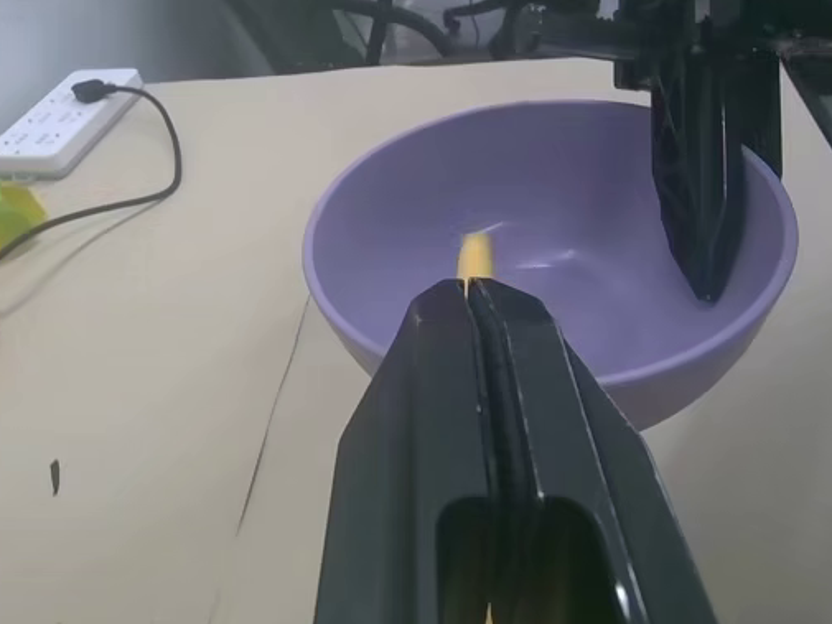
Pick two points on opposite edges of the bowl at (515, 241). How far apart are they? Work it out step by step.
True size ≈ 13.7 cm
Edges: (321, 201), (777, 296)
Apparent size = √((777 − 321)² + (296 − 201)²) = 466 px
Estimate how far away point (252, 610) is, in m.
0.297
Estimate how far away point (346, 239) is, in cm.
22.2
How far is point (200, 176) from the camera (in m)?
0.583
